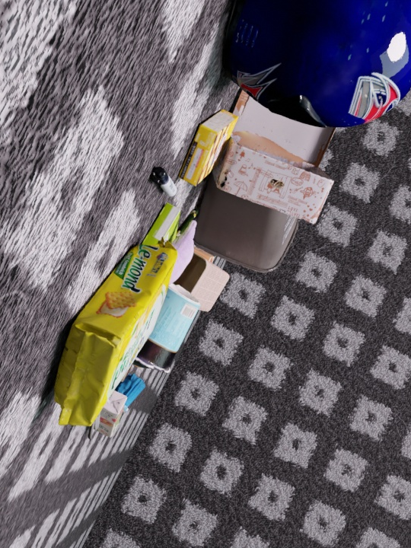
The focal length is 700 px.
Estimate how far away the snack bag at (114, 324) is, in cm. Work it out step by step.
Edge pixels: (163, 245), (60, 424)
True size ≈ 26.5 cm
Size in the image = √((163 - 60)² + (424 - 245)²) = 207 px
Depth = focal length · true size / size in the image = 700 · 26.5 / 207 = 89.6 cm
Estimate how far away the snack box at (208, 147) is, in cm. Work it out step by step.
Edge pixels: (226, 110), (186, 182)
True size ≈ 12.3 cm
Size in the image = √((226 - 186)² + (182 - 110)²) = 82 px
Depth = focal length · true size / size in the image = 700 · 12.3 / 82 = 105.0 cm
